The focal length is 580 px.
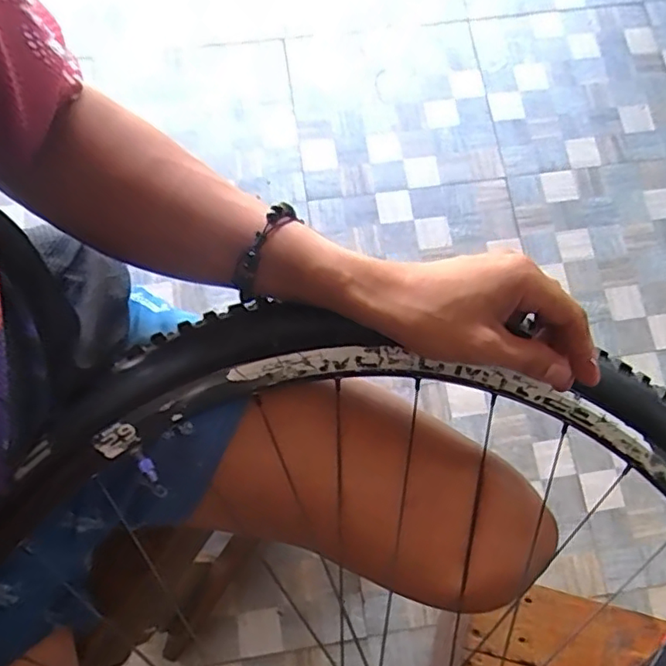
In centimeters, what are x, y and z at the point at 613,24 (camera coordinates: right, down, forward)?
(63.7, -69.1, 132.5)

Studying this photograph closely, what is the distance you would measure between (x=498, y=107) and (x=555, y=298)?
1106mm

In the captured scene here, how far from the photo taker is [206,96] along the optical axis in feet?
4.34

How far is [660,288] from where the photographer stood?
3.598 ft

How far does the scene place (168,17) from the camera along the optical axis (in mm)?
1418

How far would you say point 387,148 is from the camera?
4.138 ft

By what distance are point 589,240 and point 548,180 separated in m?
0.15

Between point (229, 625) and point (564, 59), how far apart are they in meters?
1.33

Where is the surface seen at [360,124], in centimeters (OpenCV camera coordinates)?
(6.4, -43.6, 127.3)

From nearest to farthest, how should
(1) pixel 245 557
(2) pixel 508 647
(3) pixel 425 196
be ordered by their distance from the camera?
(2) pixel 508 647, (1) pixel 245 557, (3) pixel 425 196

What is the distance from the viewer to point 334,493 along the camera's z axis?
1.292 ft

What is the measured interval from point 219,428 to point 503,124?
42.73 inches

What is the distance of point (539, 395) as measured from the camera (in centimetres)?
40.8

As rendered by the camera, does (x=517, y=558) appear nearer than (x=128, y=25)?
Yes

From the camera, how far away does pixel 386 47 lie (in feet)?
4.37

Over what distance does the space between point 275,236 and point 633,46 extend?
1302mm

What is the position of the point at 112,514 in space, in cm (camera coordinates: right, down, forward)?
(-17.6, 14.7, 47.1)

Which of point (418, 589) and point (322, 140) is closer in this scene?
point (418, 589)

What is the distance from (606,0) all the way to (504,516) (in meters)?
1.45

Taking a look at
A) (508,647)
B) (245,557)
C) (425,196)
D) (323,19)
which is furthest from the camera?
(323,19)

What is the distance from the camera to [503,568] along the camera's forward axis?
1.252 feet

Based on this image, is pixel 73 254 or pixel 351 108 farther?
pixel 351 108

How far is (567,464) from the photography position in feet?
3.22
